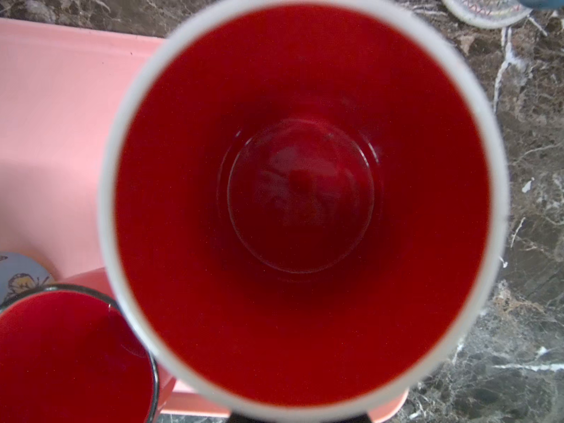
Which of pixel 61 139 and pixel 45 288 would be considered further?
pixel 61 139

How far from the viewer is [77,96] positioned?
200mm

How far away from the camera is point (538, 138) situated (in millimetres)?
190

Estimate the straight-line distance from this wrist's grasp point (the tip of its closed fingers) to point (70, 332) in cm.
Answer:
16.2

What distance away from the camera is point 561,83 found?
0.616 feet

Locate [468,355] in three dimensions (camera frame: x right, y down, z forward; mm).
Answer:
(166, 120, 198)

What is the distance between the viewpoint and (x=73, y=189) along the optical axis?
0.203m

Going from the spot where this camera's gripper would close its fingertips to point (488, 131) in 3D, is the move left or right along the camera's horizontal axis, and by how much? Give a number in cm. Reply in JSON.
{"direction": "right", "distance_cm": 3.4}

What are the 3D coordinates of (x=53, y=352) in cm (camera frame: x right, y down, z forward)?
(-13.8, 8.0, 15.6)

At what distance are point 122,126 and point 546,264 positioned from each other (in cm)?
31.0

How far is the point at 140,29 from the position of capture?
0.200m

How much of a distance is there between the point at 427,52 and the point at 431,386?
25.7cm

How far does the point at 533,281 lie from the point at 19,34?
1.516 ft

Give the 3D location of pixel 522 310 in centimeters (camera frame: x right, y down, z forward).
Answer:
(21.6, 8.3, 19.5)

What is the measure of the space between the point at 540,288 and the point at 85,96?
1.362 ft

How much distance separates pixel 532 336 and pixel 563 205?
114 millimetres

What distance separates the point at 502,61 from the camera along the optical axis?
0.621 ft

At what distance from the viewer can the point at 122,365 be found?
18.3 cm

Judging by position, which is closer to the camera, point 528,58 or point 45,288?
point 45,288

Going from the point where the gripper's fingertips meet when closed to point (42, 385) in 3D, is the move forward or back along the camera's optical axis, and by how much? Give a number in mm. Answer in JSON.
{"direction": "forward", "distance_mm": 52}

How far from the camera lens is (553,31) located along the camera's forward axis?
7.35 inches

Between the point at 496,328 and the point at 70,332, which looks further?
the point at 496,328

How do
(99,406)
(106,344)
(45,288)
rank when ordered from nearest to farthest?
(45,288) → (99,406) → (106,344)

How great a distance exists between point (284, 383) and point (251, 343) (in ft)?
0.046

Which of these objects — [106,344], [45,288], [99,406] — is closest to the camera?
[45,288]

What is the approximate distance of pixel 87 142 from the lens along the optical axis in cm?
20.1

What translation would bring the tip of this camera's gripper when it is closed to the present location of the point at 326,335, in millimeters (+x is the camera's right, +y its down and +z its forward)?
(7, -15, -25)
